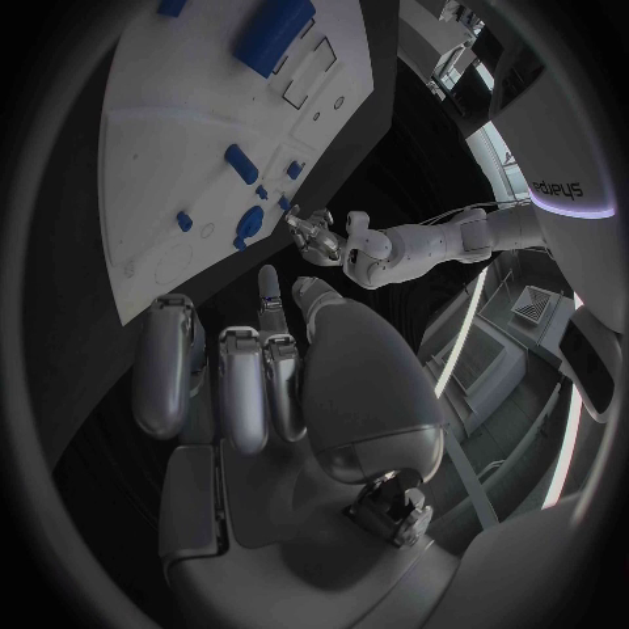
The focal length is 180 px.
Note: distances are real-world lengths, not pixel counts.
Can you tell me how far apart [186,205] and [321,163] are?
345 millimetres

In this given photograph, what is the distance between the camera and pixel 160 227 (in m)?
0.124

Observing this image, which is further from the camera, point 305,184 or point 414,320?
point 414,320

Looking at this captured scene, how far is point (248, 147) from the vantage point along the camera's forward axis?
150 millimetres

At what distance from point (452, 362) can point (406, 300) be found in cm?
84.4

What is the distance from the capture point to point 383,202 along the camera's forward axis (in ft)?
3.417

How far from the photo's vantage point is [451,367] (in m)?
1.294

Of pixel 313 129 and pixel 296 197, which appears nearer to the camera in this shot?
pixel 313 129

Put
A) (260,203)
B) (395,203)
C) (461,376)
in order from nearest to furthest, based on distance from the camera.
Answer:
1. (260,203)
2. (395,203)
3. (461,376)

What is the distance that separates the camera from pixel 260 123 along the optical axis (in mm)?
147

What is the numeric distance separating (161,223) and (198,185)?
4.6 centimetres

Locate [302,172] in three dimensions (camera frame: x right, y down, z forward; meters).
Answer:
(-0.016, -0.235, 0.323)

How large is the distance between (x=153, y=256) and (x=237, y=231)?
160 millimetres

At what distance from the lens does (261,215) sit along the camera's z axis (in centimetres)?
30.5

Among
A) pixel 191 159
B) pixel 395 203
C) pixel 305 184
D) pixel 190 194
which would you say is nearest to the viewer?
pixel 191 159

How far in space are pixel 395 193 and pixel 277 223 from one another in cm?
102.7

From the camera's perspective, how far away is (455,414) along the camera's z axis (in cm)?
156.9

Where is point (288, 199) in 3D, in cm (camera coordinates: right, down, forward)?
(-4.9, -21.7, 38.6)

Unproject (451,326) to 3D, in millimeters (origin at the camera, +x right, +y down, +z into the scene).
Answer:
(2240, 175, 2253)

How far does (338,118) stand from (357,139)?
0.211 metres

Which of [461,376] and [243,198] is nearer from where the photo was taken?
[243,198]

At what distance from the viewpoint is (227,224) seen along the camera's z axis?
0.255 m

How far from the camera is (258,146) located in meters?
0.176
